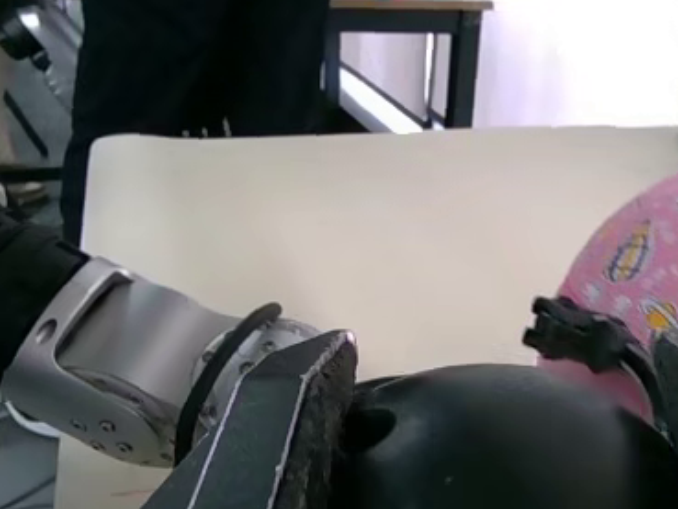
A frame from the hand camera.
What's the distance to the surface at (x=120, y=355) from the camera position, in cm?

25.8 centimeters

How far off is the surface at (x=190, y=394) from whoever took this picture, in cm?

24.6 centimeters

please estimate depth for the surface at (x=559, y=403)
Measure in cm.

8.0 centimeters

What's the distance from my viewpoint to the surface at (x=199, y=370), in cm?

25.7 centimeters

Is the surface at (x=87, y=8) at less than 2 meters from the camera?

yes

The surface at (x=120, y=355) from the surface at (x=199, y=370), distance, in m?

0.027 meters

